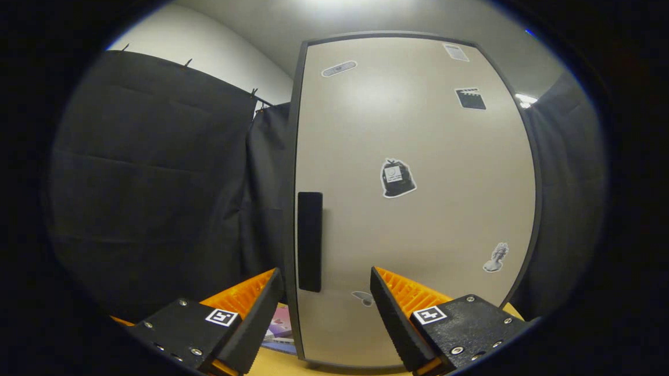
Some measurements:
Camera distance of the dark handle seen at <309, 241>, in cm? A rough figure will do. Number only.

21

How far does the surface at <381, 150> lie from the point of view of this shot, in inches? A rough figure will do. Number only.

9

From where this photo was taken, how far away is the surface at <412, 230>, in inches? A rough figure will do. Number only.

8

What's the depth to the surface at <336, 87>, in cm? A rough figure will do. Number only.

25

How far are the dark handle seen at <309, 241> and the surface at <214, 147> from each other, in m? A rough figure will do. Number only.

0.93

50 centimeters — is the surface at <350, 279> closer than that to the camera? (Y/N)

Y

